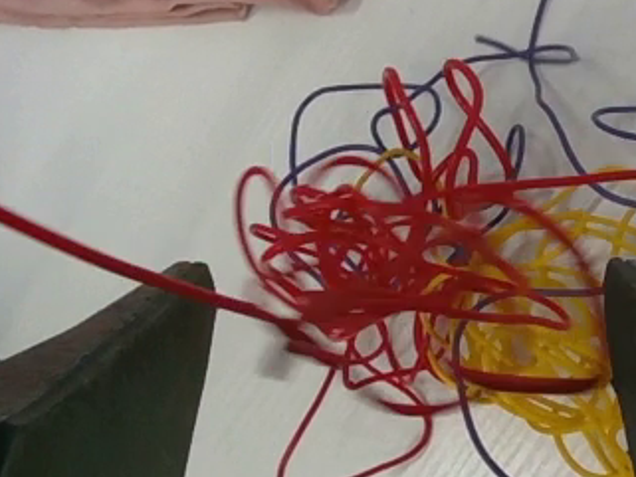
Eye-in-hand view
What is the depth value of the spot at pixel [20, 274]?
38.5 centimeters
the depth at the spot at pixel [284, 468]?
29.5 centimeters
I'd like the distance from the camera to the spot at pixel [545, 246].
25.4 centimeters
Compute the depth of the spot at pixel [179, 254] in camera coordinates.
33.7 centimeters
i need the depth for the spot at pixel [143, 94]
36.4 centimeters
